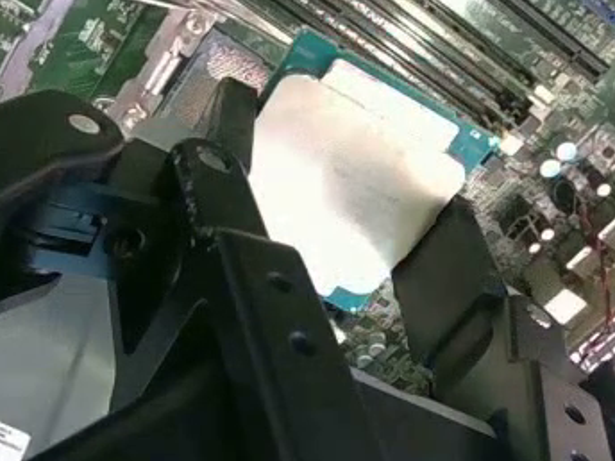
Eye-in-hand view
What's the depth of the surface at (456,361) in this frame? Measured from the camera, the surface at (456,361) is 12.4 cm away.
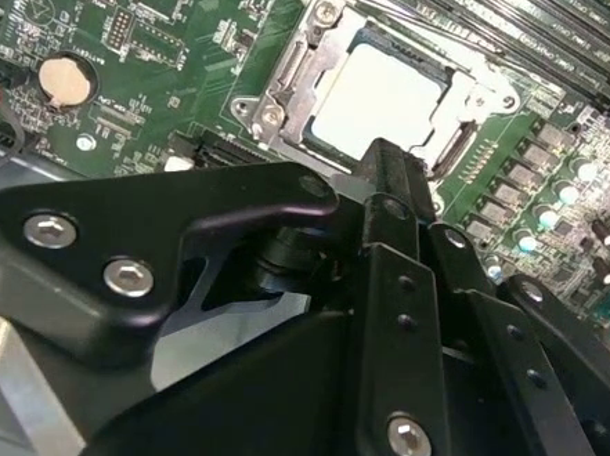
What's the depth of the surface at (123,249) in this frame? Measured from the camera, the surface at (123,249) is 7.7 cm away.
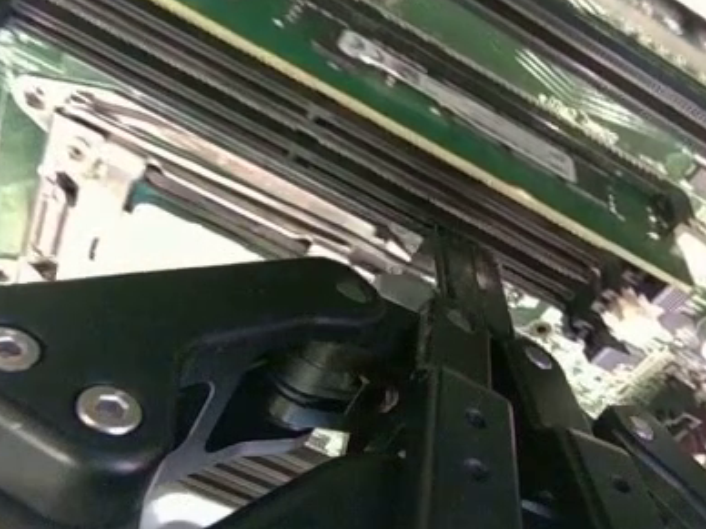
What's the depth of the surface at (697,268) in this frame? Measured from the camera, the surface at (697,268) is 14.0 cm away.
